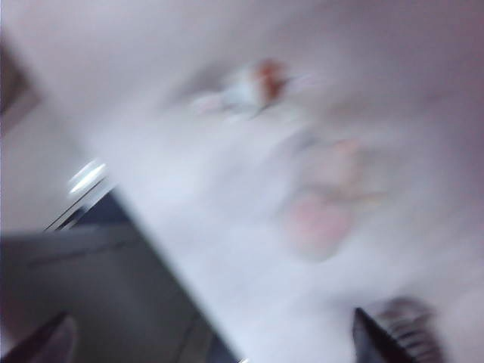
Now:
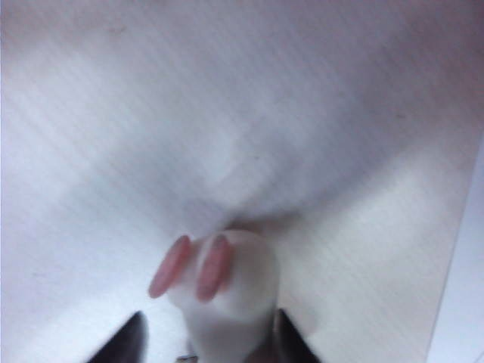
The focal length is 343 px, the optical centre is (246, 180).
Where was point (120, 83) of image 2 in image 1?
[395, 147]
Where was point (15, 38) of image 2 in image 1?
[338, 119]
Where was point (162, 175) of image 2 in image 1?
[412, 207]
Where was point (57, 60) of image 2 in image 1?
[359, 132]
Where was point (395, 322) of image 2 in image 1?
out of view
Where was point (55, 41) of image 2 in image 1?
[361, 122]
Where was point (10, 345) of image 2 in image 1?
[280, 321]
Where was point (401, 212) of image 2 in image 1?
out of view
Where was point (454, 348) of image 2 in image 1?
out of view
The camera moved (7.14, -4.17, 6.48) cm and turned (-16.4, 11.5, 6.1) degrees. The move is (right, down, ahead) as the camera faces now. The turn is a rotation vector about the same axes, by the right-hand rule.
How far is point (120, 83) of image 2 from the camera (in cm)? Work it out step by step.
In image 1: (395, 147)
Lens distortion: small
With the camera's turn undone = (395, 147) rotated by (16.4, -11.5, -6.1) degrees = (317, 35)
Shift in x = 317 − 120 = 197 px
Pixels from centre = 317 − 246 = 71 px
Depth = (focal length × move right − pixels from centre × move ahead) / shift = (343 × 7.14 − 71 × 6.48) / 197 = (2449.02 − 460.08) / 197 = 1988.94 / 197 = 10.1 cm
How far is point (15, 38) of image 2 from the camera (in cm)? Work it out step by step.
In image 1: (338, 119)
Lens distortion: small
With the camera's turn undone = (338, 119) rotated by (16.4, -11.5, -6.1) degrees = (259, 6)
Shift in x = 259 − 15 = 244 px
Pixels from centre = 259 − 246 = 13 px
Depth = (focal length × move right − pixels from centre × move ahead) / shift = (343 × 7.14 − 13 × 6.48) / 244 = (2449.02 − 84.24) / 244 = 2364.78 / 244 = 9.7 cm
